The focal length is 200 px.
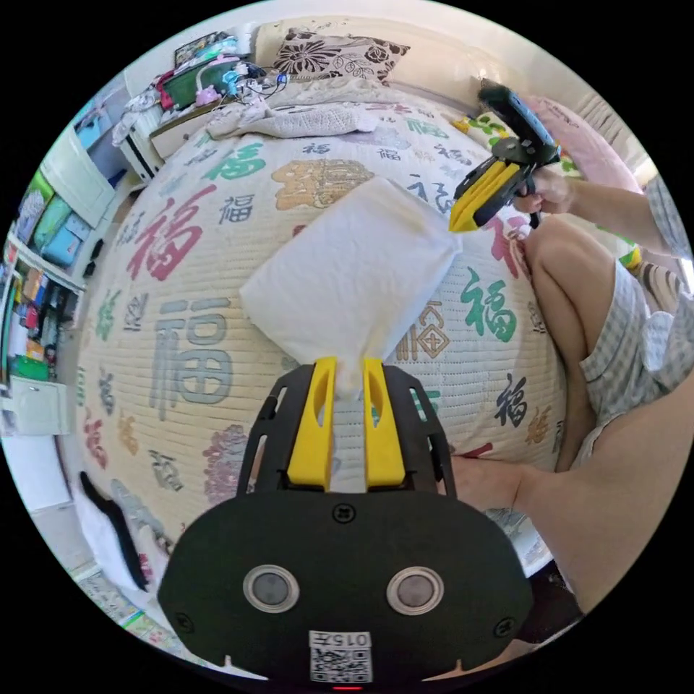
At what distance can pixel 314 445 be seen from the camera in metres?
0.071

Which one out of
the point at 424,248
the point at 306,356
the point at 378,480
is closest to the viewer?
the point at 378,480

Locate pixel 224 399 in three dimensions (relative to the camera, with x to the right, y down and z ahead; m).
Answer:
(-0.151, 0.055, 0.215)

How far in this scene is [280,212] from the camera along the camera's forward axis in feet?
0.863

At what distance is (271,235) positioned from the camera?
0.831 feet

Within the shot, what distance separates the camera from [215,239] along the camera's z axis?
24.8 cm

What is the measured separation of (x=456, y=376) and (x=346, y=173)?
1.302 ft

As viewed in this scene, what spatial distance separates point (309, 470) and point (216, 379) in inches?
8.51

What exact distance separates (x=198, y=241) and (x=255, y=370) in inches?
9.60

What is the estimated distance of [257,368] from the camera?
0.736 feet

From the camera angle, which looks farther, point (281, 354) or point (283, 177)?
point (283, 177)

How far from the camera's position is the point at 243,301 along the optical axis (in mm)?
200

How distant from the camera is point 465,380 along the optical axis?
0.781ft

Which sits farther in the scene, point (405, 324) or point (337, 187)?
point (337, 187)

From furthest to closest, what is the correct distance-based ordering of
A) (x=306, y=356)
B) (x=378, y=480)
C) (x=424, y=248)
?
(x=424, y=248) → (x=306, y=356) → (x=378, y=480)

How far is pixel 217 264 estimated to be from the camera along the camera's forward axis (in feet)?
0.790

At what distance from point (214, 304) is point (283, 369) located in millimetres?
134

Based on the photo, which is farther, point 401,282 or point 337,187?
point 337,187

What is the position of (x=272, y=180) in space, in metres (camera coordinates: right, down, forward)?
(-0.144, -0.323, 0.279)

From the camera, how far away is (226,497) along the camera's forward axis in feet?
0.621

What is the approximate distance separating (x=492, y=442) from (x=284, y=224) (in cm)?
44.8

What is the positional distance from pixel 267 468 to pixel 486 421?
289 millimetres

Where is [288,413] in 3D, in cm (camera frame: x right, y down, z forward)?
(-2.6, 2.5, 8.3)
